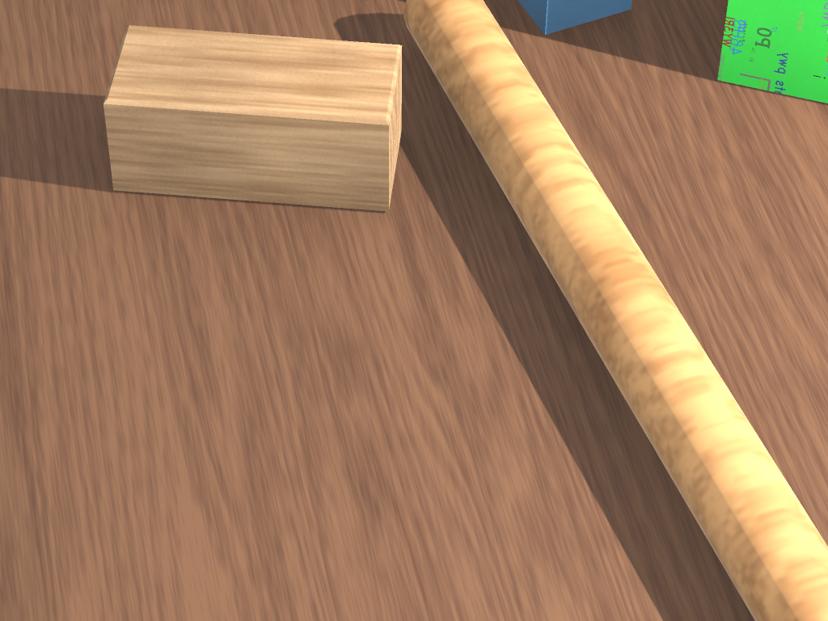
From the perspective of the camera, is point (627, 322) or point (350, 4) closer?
point (627, 322)

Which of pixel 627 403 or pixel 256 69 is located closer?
pixel 627 403

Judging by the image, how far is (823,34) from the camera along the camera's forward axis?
700mm

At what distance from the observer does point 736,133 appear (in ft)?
2.328

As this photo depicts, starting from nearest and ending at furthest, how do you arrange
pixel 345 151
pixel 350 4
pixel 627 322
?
1. pixel 627 322
2. pixel 345 151
3. pixel 350 4

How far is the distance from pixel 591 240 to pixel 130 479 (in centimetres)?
14.3

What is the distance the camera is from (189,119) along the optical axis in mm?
664

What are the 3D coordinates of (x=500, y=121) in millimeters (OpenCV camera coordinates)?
(26, -56, 677)

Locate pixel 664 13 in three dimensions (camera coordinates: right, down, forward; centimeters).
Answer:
(8.1, -9.7, 75.0)

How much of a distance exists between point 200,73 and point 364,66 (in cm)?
4.8

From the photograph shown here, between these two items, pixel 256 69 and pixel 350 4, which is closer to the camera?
pixel 256 69

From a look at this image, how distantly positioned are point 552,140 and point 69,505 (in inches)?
6.95

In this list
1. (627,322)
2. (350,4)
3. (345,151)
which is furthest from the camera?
(350,4)

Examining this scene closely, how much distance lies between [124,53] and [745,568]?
0.243 meters

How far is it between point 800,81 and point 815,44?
1.6cm

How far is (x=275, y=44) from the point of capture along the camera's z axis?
681 millimetres

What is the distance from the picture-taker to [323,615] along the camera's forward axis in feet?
1.908

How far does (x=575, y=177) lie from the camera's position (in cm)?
65.7

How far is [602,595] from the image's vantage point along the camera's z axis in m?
0.587

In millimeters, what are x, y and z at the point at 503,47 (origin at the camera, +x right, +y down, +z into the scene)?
(27, -80, 700)

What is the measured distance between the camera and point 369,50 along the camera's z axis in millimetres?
679

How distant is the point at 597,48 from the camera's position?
737 mm
